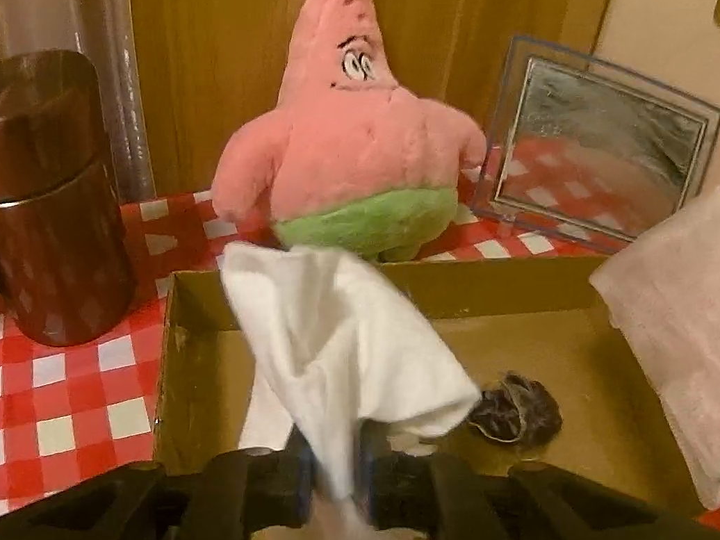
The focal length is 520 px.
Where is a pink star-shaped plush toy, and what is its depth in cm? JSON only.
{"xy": [352, 119], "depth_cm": 34.3}
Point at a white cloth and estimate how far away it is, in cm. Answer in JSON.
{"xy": [352, 342], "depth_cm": 14.3}
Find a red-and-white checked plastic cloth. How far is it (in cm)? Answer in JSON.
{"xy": [10, 406], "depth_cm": 31.3}
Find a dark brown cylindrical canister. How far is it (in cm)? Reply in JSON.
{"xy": [35, 197], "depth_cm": 26.4}
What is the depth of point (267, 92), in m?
0.43
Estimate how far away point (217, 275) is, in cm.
33.3
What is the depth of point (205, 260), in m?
0.42
